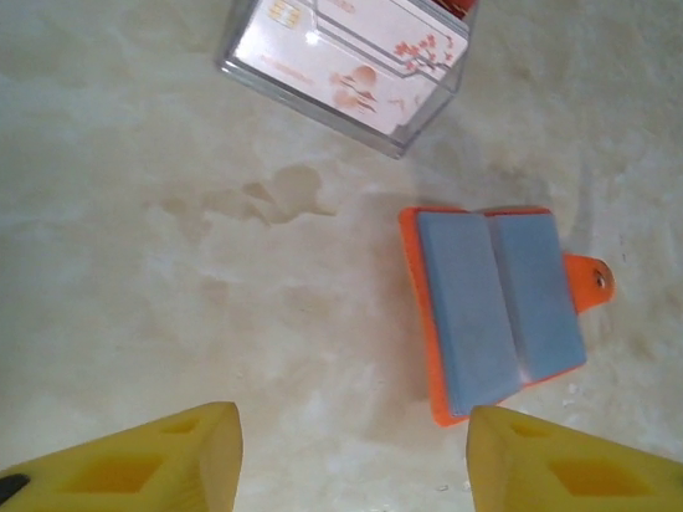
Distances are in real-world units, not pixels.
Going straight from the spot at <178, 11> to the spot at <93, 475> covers 8.2 inches.
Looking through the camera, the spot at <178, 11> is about 8.6 inches away.
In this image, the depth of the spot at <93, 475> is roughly 2.8 inches.
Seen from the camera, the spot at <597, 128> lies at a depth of 14.9 inches.
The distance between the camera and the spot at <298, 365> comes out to 8.3 inches.
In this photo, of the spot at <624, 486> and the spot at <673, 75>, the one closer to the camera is the spot at <624, 486>.
